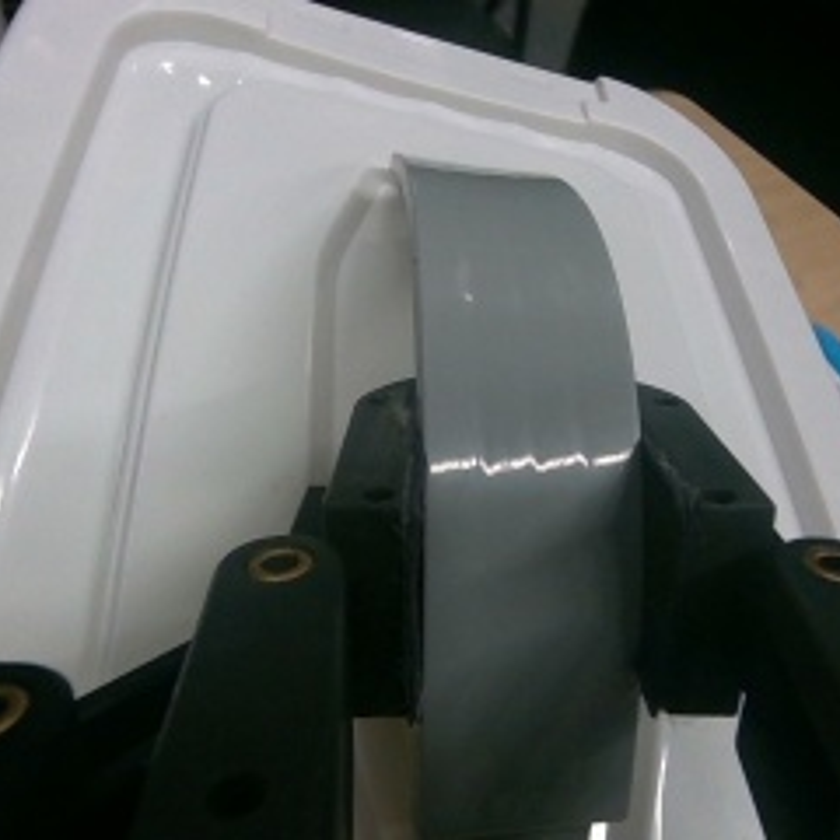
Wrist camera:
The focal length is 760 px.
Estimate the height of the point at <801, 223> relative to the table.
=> 0.0cm
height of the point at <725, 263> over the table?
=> 18.8cm
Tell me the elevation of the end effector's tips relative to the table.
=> 20.3cm
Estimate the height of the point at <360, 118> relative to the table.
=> 19.5cm
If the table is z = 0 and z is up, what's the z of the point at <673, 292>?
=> 18.3cm
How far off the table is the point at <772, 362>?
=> 18.5cm
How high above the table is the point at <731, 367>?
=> 17.9cm
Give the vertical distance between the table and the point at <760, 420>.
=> 17.7cm
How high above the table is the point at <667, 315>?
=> 18.2cm
